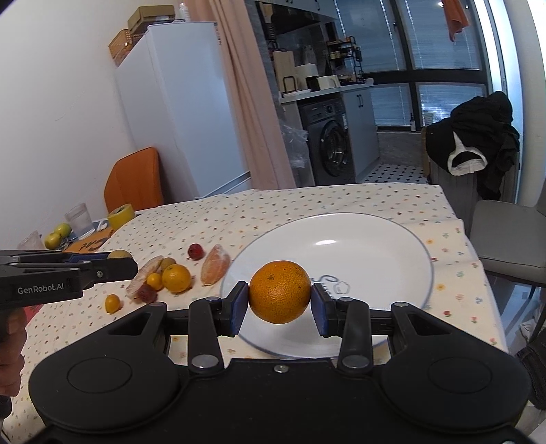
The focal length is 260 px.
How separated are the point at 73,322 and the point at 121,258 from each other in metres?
0.26

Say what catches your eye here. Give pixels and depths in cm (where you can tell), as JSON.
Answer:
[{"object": "yellow tape roll", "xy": [120, 217], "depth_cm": 58.8}, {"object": "glass", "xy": [79, 218]}, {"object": "white plate", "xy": [377, 239], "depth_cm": 27.2}]

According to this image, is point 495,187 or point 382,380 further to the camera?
point 495,187

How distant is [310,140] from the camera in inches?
64.11

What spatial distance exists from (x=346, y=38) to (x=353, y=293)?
2807 mm

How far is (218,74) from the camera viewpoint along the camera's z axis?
3.529 feet

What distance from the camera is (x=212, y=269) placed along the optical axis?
1.043 feet

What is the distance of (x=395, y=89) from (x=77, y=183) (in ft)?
9.22

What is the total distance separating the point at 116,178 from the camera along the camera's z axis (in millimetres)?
1228

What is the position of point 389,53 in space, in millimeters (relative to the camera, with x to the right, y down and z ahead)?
(1160, -1721, 2001)

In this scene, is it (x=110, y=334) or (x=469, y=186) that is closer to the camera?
(x=110, y=334)

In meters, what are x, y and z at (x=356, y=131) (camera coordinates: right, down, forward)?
(0.738, -0.810, 2.098)

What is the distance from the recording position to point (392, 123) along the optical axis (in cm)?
238.9

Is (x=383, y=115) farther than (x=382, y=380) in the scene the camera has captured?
Yes

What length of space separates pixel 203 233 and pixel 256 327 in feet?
0.90

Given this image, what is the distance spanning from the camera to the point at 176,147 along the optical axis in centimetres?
104.7

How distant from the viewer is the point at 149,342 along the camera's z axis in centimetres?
6.1

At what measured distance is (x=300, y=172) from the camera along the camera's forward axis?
5.334 ft
